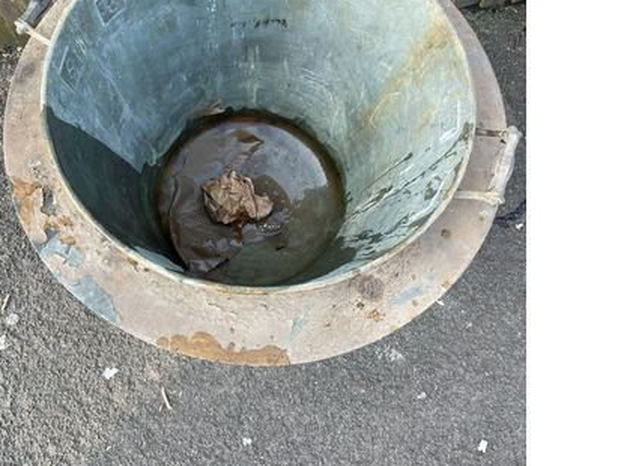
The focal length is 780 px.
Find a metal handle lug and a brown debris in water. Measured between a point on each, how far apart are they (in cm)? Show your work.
Metal handle lug: pixel (498, 167), depth ≈ 103.1 cm
Brown debris in water: pixel (235, 200), depth ≈ 140.5 cm
Offset across the image ≈ 36.2 cm
Depth offset = 140.5 - 103.1 = 37.4 cm
Distance = sqrt(offset across the image^2 + depth offset^2) = sqrt(36.2^2 + 37.4^2) = 52.0 cm
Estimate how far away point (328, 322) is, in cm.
106.6
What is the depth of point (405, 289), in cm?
107.6
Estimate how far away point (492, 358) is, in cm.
147.1
